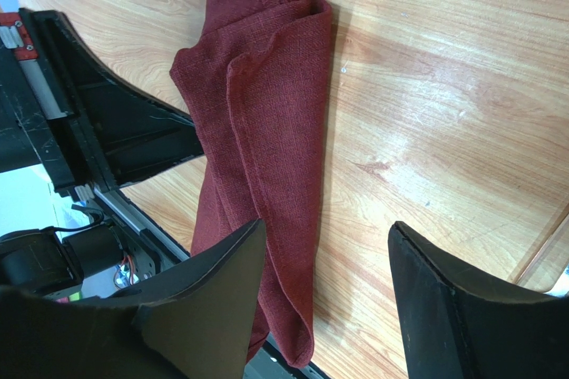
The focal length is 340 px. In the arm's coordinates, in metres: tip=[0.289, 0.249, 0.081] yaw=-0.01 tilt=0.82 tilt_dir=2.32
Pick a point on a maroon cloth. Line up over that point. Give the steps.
Maroon cloth: at (249, 77)
Going straight down, the gripper lands at: (393, 187)
Error right in the image ~ -0.083 m
Error up in the image ~ 0.063 m
Image right, in the arm's axes = (cos(yaw), sin(yaw)) = (cos(-0.01), sin(-0.01)) = (1.000, -0.010)
Image up, in the arm's axes = (-sin(yaw), cos(yaw)) = (0.010, 1.000)
Move = error right * image right + error up * image up = -0.083 * (1.000, -0.010) + 0.063 * (0.010, 1.000) = (-0.082, 0.064) m
New position = tip + move = (0.289, 0.249) + (-0.082, 0.064) = (0.207, 0.313) m
Distance to move = sqrt((-0.082)**2 + 0.064**2) = 0.104 m
Lined up before moving (within 0.02 m)? 0.104 >= 0.02, so no
